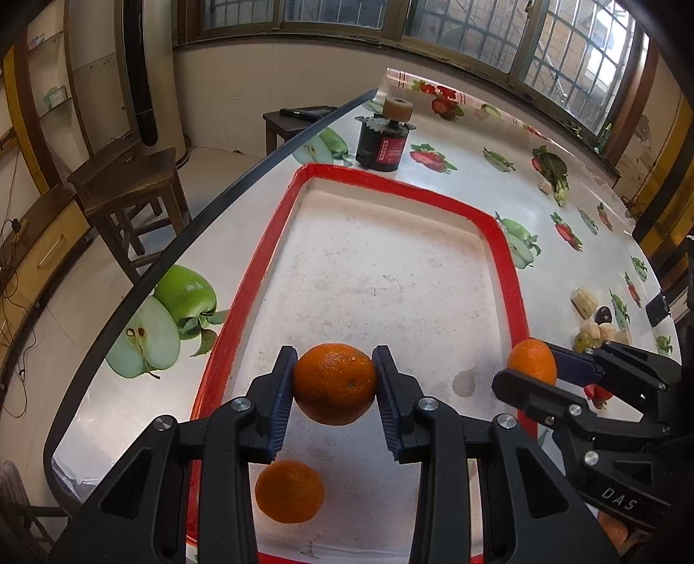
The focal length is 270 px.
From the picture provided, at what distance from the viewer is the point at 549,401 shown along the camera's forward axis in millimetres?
84

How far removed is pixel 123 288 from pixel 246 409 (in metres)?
1.314

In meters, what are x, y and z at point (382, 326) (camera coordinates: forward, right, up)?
(0.183, 0.034, -0.029)

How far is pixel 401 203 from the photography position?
251 mm

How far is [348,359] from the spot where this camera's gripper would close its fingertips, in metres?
0.029

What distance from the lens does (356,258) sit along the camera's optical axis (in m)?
0.213

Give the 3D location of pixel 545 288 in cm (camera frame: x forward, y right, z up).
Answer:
(23.5, 24.2, -0.4)

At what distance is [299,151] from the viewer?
0.887ft

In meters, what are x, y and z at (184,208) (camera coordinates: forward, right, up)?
(1.015, -0.658, 0.338)

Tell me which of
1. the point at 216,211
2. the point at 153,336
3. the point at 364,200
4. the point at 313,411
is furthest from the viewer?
the point at 364,200

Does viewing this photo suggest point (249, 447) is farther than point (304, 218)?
No

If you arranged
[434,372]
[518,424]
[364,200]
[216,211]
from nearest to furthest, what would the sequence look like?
[518,424] → [434,372] → [216,211] → [364,200]

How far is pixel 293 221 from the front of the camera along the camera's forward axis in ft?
0.743

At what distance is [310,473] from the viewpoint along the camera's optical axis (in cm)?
10.7

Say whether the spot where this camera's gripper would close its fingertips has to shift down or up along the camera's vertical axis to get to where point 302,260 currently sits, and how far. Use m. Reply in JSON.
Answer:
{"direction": "up", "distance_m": 0.054}

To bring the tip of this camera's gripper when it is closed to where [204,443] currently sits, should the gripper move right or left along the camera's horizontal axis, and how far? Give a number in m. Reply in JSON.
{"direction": "left", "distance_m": 0.035}

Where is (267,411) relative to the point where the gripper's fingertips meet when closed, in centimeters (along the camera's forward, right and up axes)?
(-5.6, -2.0, -0.5)

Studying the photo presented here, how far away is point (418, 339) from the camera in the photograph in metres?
0.181

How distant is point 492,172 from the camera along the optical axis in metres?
0.371

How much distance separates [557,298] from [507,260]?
4.17 inches

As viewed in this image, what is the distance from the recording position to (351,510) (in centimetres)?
11.3

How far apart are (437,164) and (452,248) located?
184mm

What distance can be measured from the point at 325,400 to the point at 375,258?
0.466 ft

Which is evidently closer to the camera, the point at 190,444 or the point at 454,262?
the point at 190,444

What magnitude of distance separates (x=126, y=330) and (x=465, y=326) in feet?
0.810

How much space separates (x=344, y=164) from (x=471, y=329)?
0.771ft

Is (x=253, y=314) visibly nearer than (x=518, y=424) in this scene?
No
